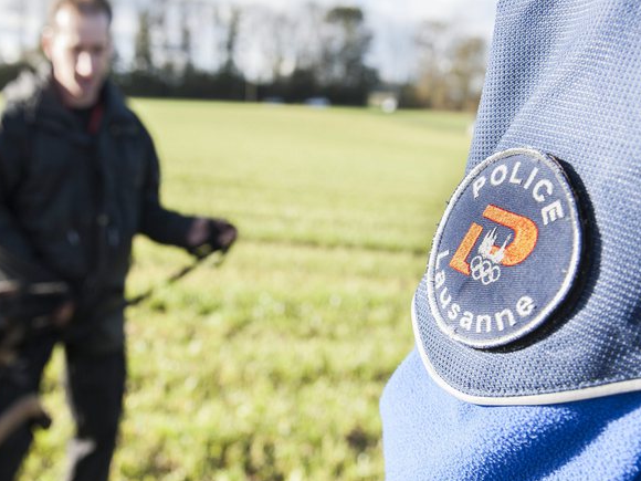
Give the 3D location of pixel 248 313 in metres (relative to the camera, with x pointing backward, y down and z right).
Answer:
(-6.43, 0.61, -0.60)

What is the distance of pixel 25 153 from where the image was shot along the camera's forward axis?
298cm

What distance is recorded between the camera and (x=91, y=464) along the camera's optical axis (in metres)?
3.28

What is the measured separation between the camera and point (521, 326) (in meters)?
0.55

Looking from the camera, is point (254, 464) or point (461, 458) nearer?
point (461, 458)

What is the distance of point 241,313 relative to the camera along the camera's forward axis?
638 centimetres

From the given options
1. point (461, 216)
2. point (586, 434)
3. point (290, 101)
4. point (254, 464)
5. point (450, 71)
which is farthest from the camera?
point (290, 101)

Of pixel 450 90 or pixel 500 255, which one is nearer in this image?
pixel 500 255

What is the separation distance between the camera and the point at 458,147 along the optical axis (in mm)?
38598

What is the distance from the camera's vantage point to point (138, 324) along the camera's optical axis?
6.02 meters

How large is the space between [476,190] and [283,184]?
56.9 ft

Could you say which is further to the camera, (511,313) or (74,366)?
(74,366)

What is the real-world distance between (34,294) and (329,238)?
7745 millimetres

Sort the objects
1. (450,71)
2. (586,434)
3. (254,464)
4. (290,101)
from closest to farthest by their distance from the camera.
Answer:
(586,434) → (254,464) → (450,71) → (290,101)

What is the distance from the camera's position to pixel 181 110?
48084 mm

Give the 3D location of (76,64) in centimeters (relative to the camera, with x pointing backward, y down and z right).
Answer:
(-310, -70, -97)

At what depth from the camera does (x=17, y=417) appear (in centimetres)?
316

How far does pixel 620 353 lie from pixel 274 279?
7.52 metres

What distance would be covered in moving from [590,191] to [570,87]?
8 centimetres

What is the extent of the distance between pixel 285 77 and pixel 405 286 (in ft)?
198

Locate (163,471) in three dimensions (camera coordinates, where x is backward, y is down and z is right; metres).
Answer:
(-3.84, 1.16, -0.79)

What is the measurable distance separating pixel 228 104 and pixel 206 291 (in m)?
53.8

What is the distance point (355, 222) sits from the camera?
12.7 metres
